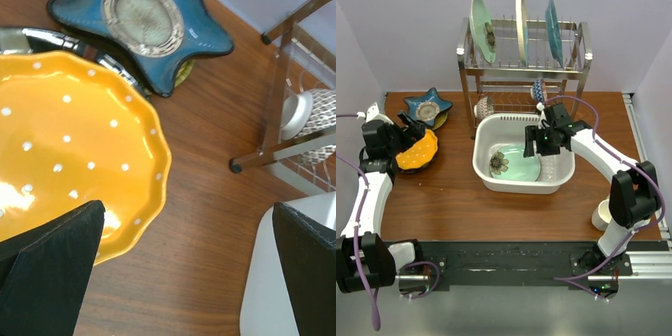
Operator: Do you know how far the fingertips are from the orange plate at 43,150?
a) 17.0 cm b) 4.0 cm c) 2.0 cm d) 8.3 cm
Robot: a) 17.0 cm
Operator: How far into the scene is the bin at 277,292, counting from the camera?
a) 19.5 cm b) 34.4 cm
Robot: b) 34.4 cm
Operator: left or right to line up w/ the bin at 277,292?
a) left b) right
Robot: b) right
